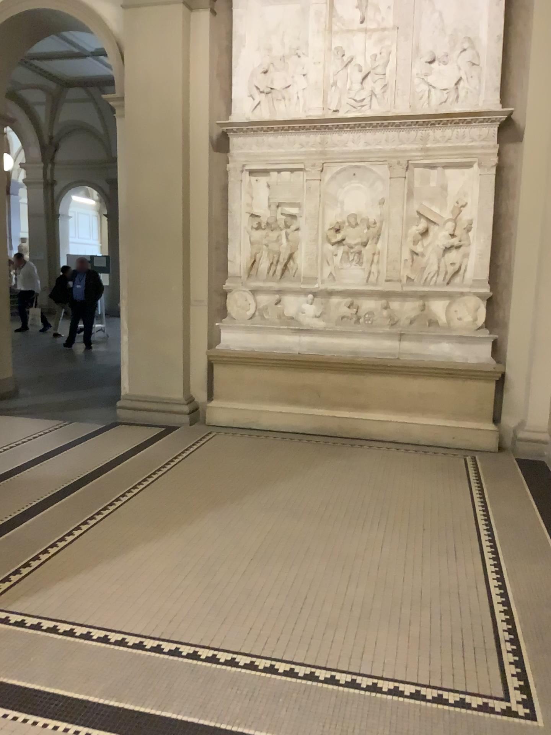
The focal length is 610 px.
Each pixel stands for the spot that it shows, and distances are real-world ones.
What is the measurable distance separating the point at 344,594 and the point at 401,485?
1624 millimetres

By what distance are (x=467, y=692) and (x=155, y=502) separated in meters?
2.31

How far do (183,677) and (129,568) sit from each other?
0.92m

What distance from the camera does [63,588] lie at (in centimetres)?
293

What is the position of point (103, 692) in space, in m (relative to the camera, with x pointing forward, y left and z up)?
(2.24, 0.63, -1.19)

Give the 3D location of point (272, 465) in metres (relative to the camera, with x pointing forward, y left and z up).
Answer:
(4.84, 0.03, -0.79)

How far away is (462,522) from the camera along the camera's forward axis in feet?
12.5

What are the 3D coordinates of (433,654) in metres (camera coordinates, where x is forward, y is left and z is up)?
(2.50, -0.64, -1.18)

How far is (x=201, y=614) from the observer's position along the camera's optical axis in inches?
108

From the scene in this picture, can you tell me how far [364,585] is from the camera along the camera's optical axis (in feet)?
9.97

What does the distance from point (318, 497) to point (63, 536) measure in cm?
167

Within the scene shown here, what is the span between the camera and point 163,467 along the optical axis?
4668 mm

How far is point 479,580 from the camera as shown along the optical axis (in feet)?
10.2

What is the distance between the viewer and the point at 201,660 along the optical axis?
7.99 ft

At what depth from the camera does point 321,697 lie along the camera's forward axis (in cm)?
225

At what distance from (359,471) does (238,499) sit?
1099 millimetres

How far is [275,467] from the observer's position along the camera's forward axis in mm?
4781
